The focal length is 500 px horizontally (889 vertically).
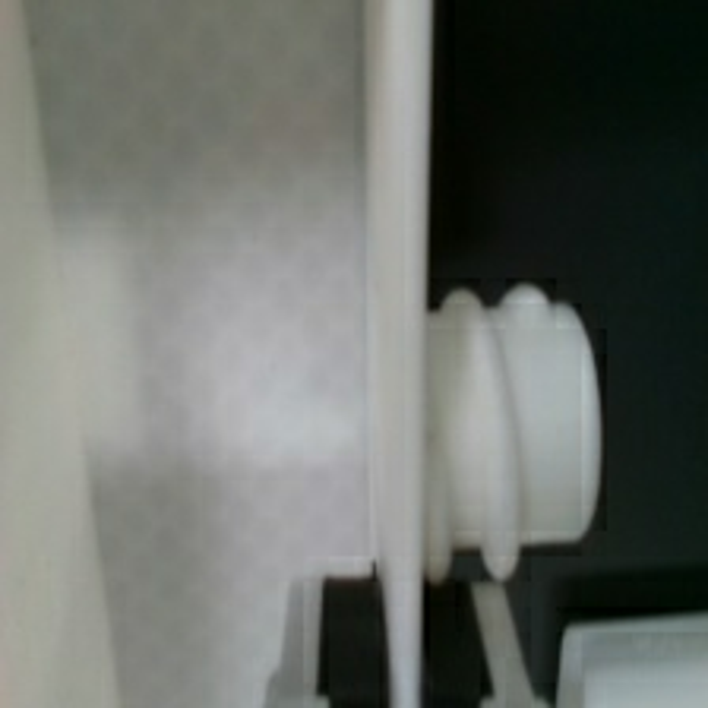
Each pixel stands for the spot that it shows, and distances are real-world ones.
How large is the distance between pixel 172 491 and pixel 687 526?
121mm

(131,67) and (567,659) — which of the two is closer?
(131,67)

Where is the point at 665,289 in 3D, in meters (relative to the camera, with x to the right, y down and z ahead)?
(0.065, -0.007, 0.106)

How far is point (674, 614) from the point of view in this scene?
124mm

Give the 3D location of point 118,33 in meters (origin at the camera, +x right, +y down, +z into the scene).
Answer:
(-0.046, -0.034, 0.095)

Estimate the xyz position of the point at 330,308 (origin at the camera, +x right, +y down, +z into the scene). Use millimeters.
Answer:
(-6, -5, 107)

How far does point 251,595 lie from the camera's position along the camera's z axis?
0.393 ft

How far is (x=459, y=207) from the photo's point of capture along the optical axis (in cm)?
9.9

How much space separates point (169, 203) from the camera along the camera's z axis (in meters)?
0.102

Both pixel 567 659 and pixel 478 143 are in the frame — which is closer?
pixel 478 143

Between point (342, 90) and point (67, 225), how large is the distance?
5.8 centimetres

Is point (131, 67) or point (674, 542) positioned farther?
point (674, 542)

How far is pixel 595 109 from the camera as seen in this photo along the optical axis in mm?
97

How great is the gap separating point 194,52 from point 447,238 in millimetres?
53

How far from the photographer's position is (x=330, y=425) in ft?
0.368

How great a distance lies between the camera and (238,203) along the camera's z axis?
0.102 metres

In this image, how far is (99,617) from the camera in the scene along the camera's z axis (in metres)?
0.115

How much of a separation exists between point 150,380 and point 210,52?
4.2cm

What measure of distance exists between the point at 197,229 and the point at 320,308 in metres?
0.027

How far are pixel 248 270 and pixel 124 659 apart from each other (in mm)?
63

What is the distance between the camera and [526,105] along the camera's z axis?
3.77 inches
